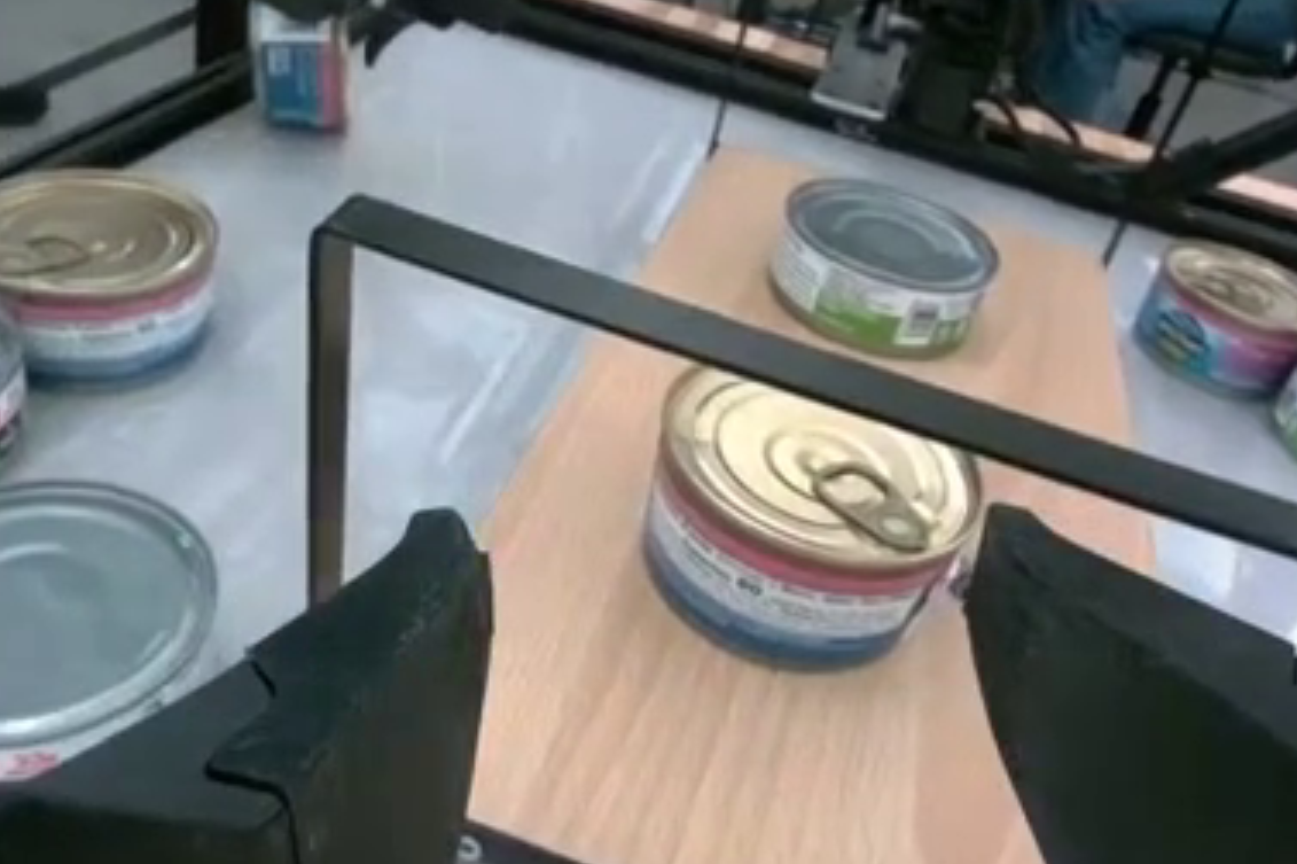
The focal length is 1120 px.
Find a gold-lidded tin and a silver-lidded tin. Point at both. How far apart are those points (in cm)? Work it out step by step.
Gold-lidded tin: at (813, 507), depth ≈ 28.2 cm
Silver-lidded tin: at (18, 614), depth ≈ 27.6 cm
Gap across the image ≈ 20.0 cm
Depth gap = 28.2 - 27.6 = 0.6 cm
Straight-line distance = sqrt(gap across the image^2 + depth gap^2) = sqrt(20.0^2 + 0.6^2) = 20.0 cm
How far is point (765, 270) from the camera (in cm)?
48.2
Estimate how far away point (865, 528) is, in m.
0.280
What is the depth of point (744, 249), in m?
0.494
